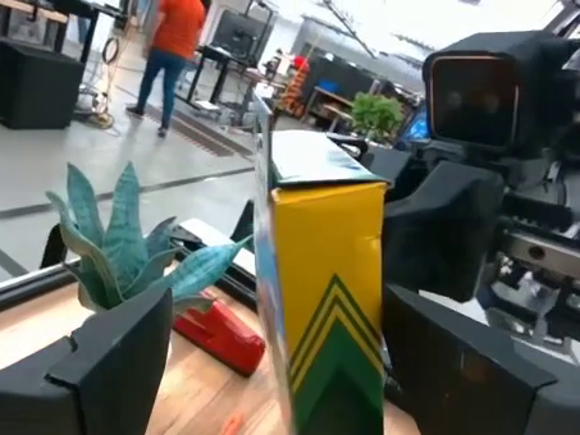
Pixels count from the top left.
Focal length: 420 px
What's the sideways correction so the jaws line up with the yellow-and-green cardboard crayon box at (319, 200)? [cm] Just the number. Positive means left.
-0.5
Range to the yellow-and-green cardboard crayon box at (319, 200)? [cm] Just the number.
8.7
